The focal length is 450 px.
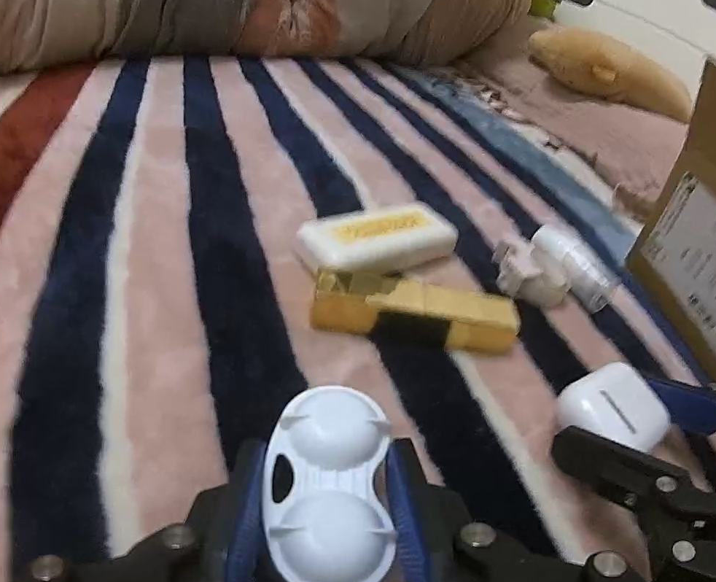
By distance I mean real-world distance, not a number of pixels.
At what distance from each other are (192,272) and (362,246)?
7.6 centimetres

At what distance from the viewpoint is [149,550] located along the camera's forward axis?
0.067 meters

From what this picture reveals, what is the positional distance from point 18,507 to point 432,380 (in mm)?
154

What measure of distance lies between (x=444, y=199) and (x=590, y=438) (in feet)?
0.645

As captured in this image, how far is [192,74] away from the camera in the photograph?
41.7 cm

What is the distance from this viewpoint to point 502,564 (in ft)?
0.215

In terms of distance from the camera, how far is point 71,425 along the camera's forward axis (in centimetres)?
11.7

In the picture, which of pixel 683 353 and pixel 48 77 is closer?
pixel 683 353

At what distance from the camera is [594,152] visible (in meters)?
0.441

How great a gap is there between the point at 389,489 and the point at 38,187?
0.248 meters

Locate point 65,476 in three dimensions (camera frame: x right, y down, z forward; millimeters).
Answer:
(-87, 54, 103)

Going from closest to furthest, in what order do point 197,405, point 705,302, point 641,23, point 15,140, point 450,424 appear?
point 197,405 → point 450,424 → point 705,302 → point 15,140 → point 641,23

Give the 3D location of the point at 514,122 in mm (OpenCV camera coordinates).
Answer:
(200, -217, 518)

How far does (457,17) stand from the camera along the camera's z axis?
0.565 metres

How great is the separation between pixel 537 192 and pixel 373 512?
32.5 cm

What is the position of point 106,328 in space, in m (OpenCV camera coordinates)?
(-0.095, 0.013, 0.149)

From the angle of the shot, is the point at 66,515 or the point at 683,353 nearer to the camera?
the point at 66,515

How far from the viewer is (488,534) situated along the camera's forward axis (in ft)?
0.245

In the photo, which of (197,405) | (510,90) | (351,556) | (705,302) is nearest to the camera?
(351,556)

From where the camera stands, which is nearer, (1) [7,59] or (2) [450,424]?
(2) [450,424]

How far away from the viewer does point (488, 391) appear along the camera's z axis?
0.174 m

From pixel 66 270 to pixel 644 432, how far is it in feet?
0.814

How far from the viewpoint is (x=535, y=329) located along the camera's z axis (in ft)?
0.701
